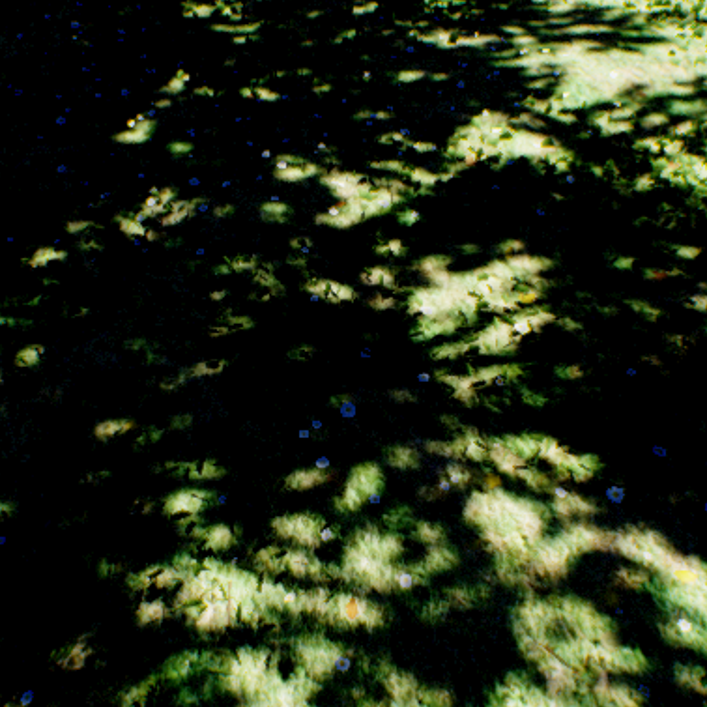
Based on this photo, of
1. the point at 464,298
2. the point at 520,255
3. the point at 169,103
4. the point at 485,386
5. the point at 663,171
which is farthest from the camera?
the point at 169,103

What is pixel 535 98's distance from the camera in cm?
608

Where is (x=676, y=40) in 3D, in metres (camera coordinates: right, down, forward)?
(3.52, -3.42, 6.80)

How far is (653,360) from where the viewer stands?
4.11 metres

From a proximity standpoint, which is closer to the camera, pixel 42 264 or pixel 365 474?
pixel 365 474

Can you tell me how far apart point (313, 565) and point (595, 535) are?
5.18 feet

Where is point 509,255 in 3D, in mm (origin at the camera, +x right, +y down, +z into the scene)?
(1202, -754, 4705)

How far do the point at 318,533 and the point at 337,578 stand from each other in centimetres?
26

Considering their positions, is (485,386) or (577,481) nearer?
(577,481)

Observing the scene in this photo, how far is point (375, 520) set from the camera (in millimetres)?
3380

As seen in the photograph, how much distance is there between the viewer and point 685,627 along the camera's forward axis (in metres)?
2.99

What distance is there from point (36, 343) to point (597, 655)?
3942 mm

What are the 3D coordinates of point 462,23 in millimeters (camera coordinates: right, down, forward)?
(1242, -3769, 7025)

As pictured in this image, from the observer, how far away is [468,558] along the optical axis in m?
3.26

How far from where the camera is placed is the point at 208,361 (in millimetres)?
3968

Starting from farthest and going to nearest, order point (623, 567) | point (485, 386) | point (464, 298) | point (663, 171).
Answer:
point (663, 171) > point (464, 298) > point (485, 386) > point (623, 567)

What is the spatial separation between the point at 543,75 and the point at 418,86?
1.32 m

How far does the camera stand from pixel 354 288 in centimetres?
441

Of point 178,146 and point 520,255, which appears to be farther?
point 178,146

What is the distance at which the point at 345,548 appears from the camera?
10.8 feet

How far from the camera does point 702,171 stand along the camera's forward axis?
538 cm

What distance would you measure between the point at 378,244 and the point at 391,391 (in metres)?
1.38

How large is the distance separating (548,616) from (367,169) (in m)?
3.86
